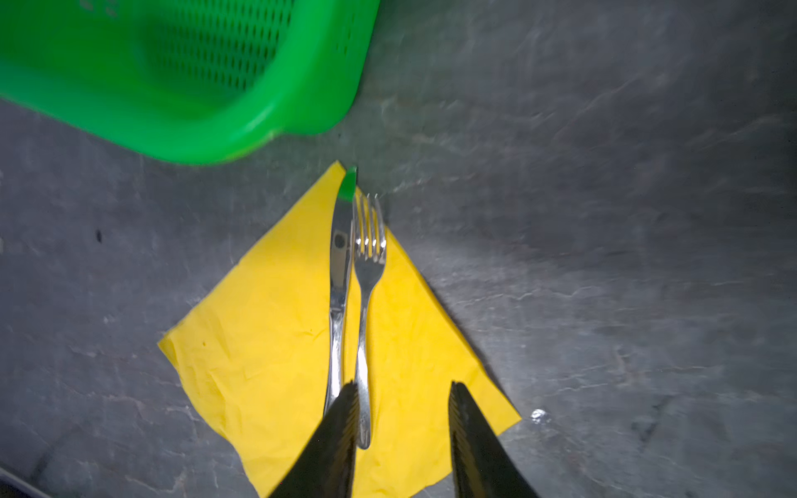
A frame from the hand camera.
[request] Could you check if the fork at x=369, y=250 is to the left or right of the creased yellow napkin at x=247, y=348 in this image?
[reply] Right.
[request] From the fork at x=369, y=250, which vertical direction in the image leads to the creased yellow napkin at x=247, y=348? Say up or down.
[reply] Down.
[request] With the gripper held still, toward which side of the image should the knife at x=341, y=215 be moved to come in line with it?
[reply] Right.
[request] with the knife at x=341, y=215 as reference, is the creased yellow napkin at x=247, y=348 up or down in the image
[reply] Down.
